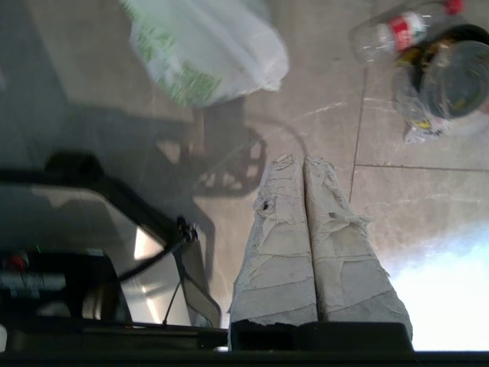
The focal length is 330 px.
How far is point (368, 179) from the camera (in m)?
0.735
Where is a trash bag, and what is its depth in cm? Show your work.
Position in the image: (208, 45)
Edge pixels: (137, 53), (286, 53)
Size in pixels = 286 - 137 = 149 px
Real size ≈ 22.8 cm
Depth = focal length * real size / size in pixels = 330 * 22.8 / 149 = 50.5 cm
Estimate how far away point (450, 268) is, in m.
0.809
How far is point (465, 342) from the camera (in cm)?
87.6
